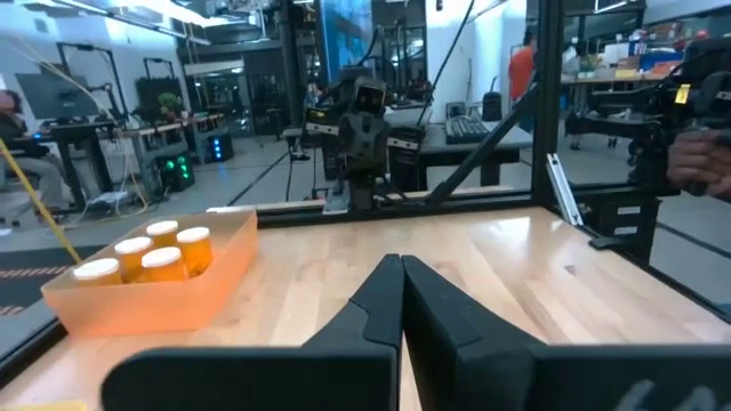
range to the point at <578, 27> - 4.4 m
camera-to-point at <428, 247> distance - 0.6 m
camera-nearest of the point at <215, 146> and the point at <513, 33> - the point at <513, 33>
